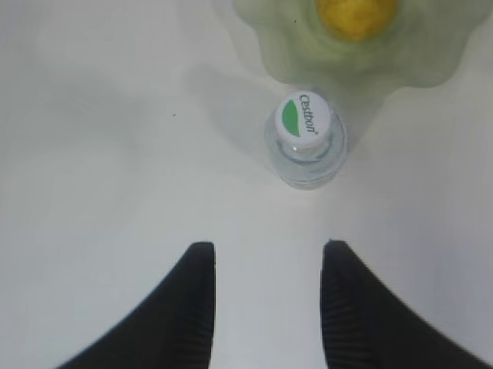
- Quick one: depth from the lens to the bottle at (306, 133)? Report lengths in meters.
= 0.261
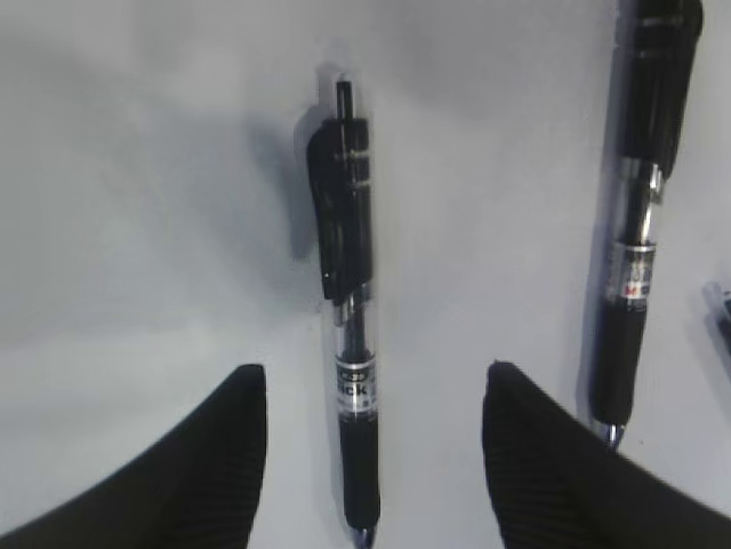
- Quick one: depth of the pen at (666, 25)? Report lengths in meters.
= 0.138
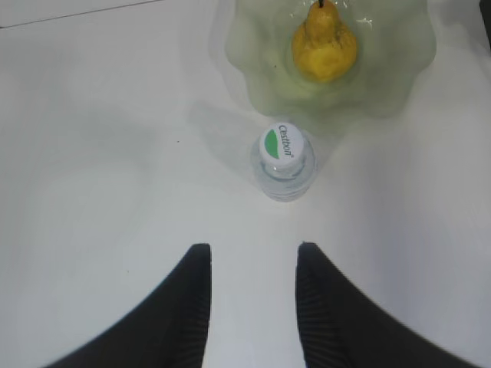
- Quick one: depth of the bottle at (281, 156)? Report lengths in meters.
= 0.261
